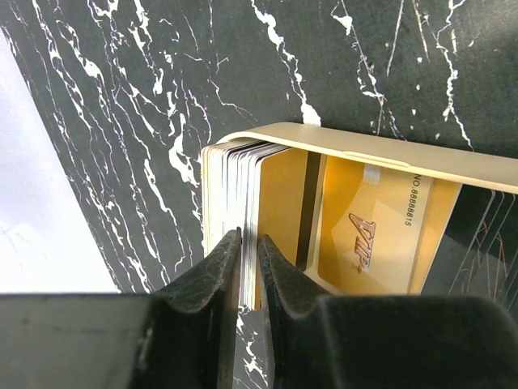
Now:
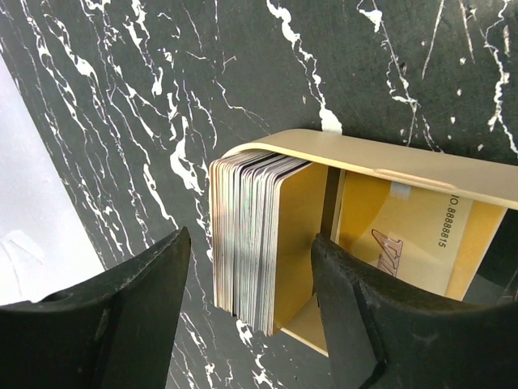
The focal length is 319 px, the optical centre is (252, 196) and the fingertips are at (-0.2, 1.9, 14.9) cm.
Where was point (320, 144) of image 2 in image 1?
[297, 133]
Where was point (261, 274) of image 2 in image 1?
[245, 248]
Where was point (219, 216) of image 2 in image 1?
[209, 198]
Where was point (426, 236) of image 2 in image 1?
[394, 217]
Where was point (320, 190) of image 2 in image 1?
[300, 172]
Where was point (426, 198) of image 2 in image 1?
[393, 181]
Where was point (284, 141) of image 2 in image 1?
[268, 130]
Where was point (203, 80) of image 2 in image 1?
[199, 80]
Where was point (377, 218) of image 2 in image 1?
[353, 202]
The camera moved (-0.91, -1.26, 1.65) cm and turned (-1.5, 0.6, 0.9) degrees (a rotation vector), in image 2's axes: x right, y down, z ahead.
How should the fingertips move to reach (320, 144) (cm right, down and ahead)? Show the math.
Same point in image 1: (297, 133)
Lens distortion: small
Without the rotation = (297, 133) rotated by (1.5, -0.6, -0.9) degrees = (293, 124)
Shift in x = 293 - 320 = -27 px
Pixels from centre = 293 - 252 = 41 px
Depth = (focal length * move right - pixels from centre * move ahead) / shift = (319 * (-0.91) - 41 * 1.65) / (-27) = (-290.29 - 67.65) / (-27) = -357.94 / (-27) = 13.3 cm
Right of the camera = (x - centre x) * depth / focal length = (320 - 252) * 13.3 / 319 = 2.8 cm
Down from the camera = (y - centre y) * depth / focal length = (144 - 196) * 13.3 / 319 = -2.2 cm
Offset = (right, down, depth) - fingertips = (2.8, -2.2, 13.3) - (-0.2, 1.9, 14.9) = (3.0, -4.1, -1.6) cm
Would closing now pinch that exact spot? no
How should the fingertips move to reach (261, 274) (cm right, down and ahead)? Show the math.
Same point in image 1: (245, 248)
Lens distortion: small
Without the rotation = (245, 248) rotated by (1.5, -0.6, -0.9) degrees = (242, 240)
Shift in y = 240 - 274 = -34 px
Pixels from centre = 240 - 196 = 44 px
Depth = (focal length * move down - pixels from centre * move ahead) / shift = (319 * (-1.26) - 44 * 1.65) / (-34) = (-401.94 - 72.6) / (-34) = -474.54 / (-34) = 14.0 cm
Right of the camera = (x - centre x) * depth / focal length = (261 - 252) * 14.0 / 319 = 0.4 cm
Down from the camera = (y - centre y) * depth / focal length = (274 - 196) * 14.0 / 319 = 3.4 cm
Offset = (right, down, depth) - fingertips = (0.4, 3.4, 14.0) - (-0.2, 1.9, 14.9) = (0.6, 1.5, -0.9) cm
Would closing now pinch that exact spot? yes
